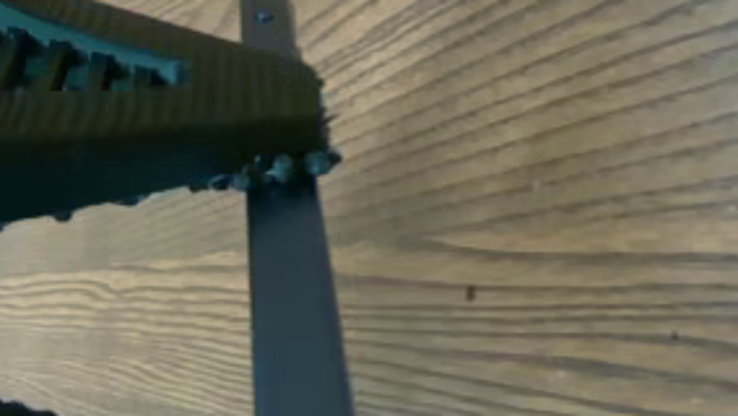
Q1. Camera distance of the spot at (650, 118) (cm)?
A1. around 22.9 cm

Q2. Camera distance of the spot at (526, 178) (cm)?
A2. around 26.0 cm

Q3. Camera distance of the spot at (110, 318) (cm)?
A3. around 47.2 cm

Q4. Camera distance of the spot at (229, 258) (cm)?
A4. around 38.0 cm

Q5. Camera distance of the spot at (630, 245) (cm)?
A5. around 23.2 cm

